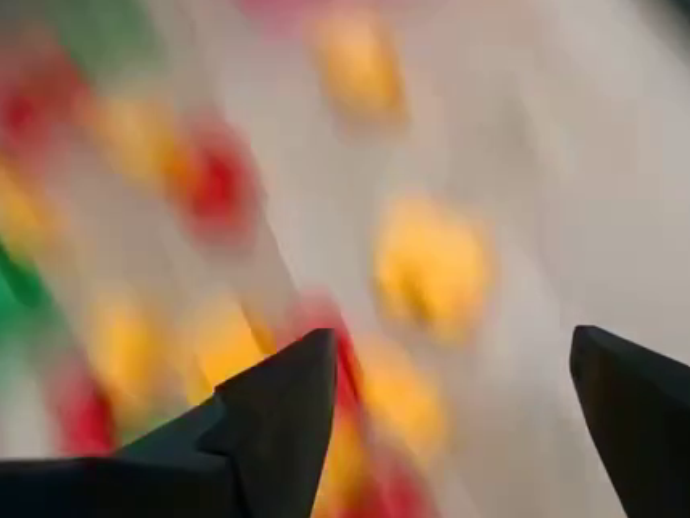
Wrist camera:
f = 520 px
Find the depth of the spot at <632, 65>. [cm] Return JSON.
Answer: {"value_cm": 31.5}
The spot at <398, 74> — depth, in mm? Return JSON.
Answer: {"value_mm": 363}
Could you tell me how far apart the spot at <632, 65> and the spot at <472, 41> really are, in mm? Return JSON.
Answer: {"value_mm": 108}
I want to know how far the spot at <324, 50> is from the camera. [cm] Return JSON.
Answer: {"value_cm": 38.4}
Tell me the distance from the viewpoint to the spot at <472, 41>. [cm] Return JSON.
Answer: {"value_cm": 35.3}
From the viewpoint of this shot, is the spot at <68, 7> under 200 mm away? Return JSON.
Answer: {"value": false}
